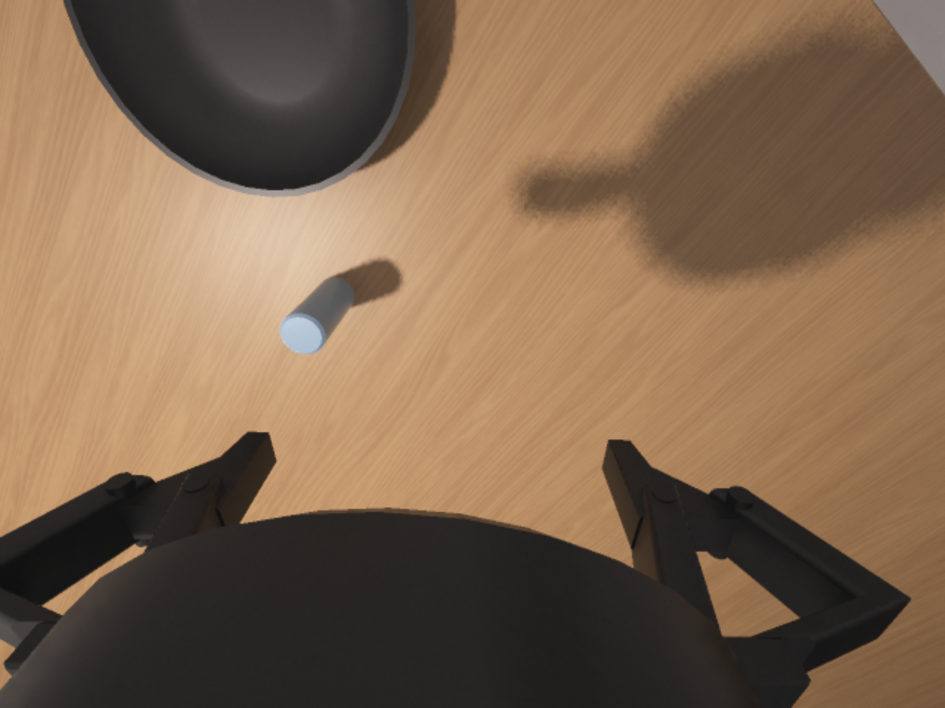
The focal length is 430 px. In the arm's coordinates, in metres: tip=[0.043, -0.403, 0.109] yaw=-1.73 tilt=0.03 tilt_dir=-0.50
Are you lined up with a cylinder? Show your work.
Cylinder: pixel (316, 316)
Spot straight below the gripper: (457, 269)
Gap right in the image ~ -0.064 m
Gap up in the image ~ -0.008 m
Image right, in the arm's axes = (cos(yaw), sin(yaw)) = (cos(-1.73), sin(-1.73)) = (-0.159, -0.987)
Image up, in the arm's axes = (-sin(yaw), cos(yaw)) = (0.987, -0.159)
Move = gap right * image right + gap up * image up = -0.064 * (-0.159, -0.987) + (-0.008) * (0.987, -0.159) = (0.002, 0.064) m
Goal = tip + move = (0.043, -0.403) + (0.002, 0.064) = (0.045, -0.339) m
Distance to move = sqrt(0.002**2 + 0.064**2) = 0.064 m
Lined up (within 0.02 m)? 0.064 >= 0.02, so no
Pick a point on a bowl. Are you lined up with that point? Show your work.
Bowl: pixel (254, 83)
Spot straight below the gripper: (457, 269)
Gap right in the image ~ -0.095 m
Gap up in the image ~ 0.088 m
Image right, in the arm's axes = (cos(yaw), sin(yaw)) = (cos(-1.73), sin(-1.73)) = (-0.159, -0.987)
Image up, in the arm's axes = (-sin(yaw), cos(yaw)) = (0.987, -0.159)
Move = gap right * image right + gap up * image up = -0.095 * (-0.159, -0.987) + 0.088 * (0.987, -0.159) = (0.102, 0.080) m
Goal = tip + move = (0.043, -0.403) + (0.102, 0.080) = (0.145, -0.323) m
Distance to move = sqrt(0.102**2 + 0.080**2) = 0.130 m
Lined up (within 0.02 m)? 0.130 >= 0.02, so no
